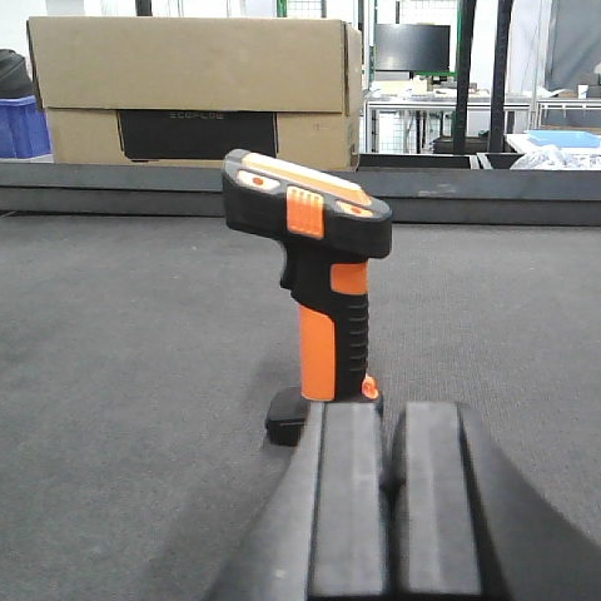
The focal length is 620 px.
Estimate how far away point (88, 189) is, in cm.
100.2
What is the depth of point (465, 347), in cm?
55.6
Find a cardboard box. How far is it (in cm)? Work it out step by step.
Location: (145, 90)
Edge pixels: (38, 90), (361, 94)
Apparent size = √((361 − 38)² + (94 − 90)²) = 323 px
Actual size ≈ 49.9 cm
Distance = focal length × actual size / apparent size = 620 × 49.9 / 323 = 95.8 cm
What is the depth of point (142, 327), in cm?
59.5
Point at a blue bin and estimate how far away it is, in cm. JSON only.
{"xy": [18, 125], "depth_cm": 167.9}
